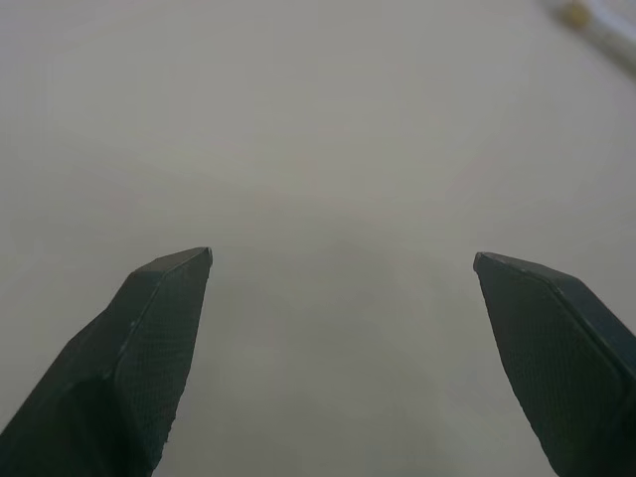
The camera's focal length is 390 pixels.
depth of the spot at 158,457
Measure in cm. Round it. The camera is 7 cm from the spot at 158,457.
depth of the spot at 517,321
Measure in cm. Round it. The camera is 8 cm from the spot at 517,321.
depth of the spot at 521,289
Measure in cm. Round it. The camera is 8 cm from the spot at 521,289.
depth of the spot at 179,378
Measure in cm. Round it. The camera is 8 cm from the spot at 179,378.
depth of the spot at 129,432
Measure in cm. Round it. The camera is 6 cm from the spot at 129,432.
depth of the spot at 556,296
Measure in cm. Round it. The camera is 7 cm from the spot at 556,296.
